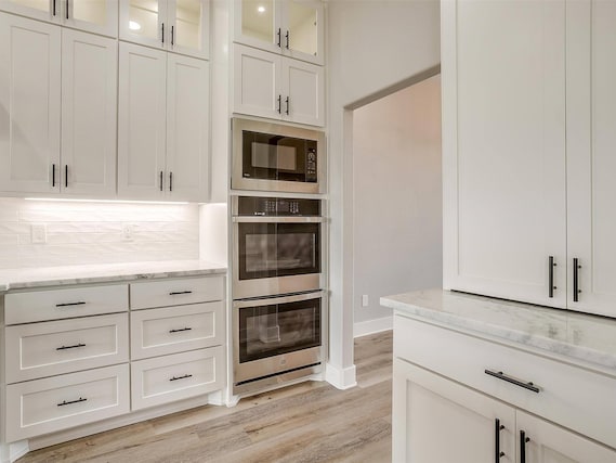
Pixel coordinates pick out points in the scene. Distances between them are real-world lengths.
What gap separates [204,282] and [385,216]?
2.47m

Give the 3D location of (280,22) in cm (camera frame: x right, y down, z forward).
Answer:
(-20, -154, 258)

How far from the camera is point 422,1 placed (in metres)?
2.01

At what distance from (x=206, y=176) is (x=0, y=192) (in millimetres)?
1204

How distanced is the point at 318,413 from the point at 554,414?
1.65 metres

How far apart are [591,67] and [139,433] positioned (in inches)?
108

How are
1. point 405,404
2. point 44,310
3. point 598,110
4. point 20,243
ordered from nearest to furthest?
point 598,110
point 405,404
point 44,310
point 20,243

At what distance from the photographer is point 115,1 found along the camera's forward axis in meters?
2.21

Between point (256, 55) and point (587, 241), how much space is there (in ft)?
7.26

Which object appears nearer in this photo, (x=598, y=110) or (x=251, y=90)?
(x=598, y=110)

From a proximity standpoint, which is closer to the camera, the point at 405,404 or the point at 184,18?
the point at 405,404

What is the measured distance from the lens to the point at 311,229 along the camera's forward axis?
2716mm

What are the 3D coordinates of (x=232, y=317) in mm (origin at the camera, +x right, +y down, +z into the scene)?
(-529, 594, 2413)

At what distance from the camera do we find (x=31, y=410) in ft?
6.02

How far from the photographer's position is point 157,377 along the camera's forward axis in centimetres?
219

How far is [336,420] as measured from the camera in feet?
7.41

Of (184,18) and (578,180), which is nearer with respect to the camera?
(578,180)

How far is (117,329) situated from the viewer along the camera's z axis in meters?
2.06

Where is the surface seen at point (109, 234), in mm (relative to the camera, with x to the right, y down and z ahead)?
(-1467, 24, 2531)

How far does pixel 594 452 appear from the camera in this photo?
89cm

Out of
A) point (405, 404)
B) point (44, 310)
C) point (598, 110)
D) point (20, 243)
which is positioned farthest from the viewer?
point (20, 243)

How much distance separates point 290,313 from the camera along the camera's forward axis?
2629mm

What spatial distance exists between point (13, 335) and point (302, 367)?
1.82 m
